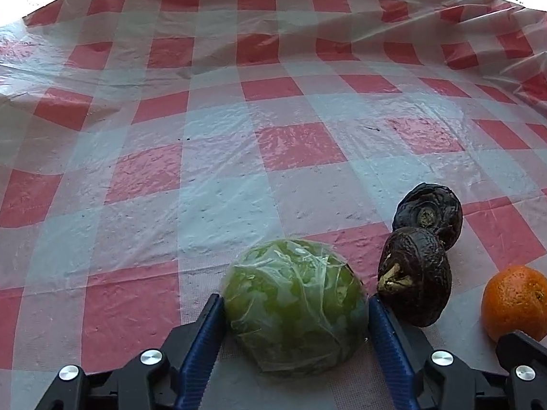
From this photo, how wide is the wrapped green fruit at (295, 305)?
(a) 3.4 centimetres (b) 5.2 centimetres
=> b
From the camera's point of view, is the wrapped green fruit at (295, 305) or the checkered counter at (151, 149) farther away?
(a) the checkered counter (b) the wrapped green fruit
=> a
